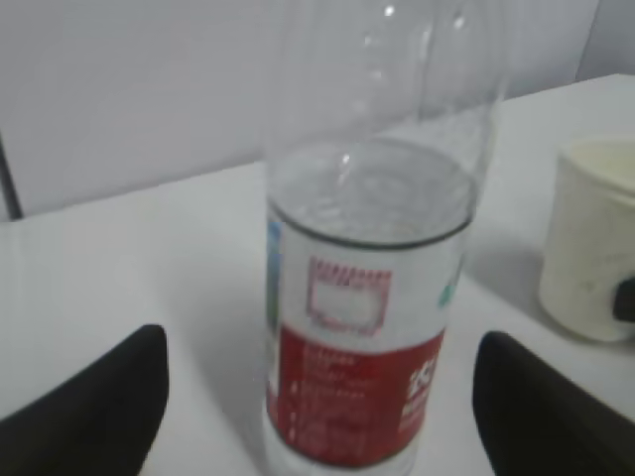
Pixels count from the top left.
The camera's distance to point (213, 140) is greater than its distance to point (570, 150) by 14.2 cm.
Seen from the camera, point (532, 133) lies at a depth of 53.5 cm.
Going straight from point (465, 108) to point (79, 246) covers 46.4 cm.
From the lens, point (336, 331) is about 13.5 cm away.
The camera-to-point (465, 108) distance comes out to 59.9 cm.
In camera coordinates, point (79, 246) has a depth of 31.7 cm.
